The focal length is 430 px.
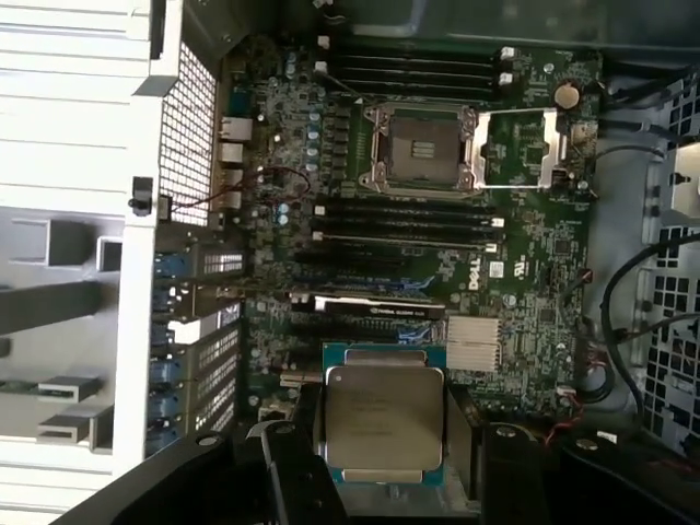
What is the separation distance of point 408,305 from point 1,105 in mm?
407

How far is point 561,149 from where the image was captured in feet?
1.06

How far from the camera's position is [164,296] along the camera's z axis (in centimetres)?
25.3

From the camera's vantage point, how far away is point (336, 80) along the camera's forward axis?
35.4cm

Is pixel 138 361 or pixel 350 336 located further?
pixel 350 336

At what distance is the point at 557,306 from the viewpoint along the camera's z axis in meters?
0.36

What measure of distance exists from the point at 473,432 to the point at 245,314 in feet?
0.92

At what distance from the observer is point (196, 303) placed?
26.5cm

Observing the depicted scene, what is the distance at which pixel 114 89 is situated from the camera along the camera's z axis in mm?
385

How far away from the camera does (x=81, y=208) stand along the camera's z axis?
1.280 ft

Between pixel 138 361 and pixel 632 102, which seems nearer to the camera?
pixel 138 361

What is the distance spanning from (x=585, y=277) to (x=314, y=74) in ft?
0.91

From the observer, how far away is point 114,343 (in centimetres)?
38.9

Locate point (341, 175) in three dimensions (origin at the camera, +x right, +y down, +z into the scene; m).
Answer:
(-0.008, -0.076, 0.356)

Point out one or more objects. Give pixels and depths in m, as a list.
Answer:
- cpu [383,427]: 0.158 m

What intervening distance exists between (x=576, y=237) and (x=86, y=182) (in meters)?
0.43

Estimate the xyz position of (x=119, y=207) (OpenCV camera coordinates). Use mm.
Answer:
(-209, -55, 389)

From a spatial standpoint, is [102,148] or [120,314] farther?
[102,148]
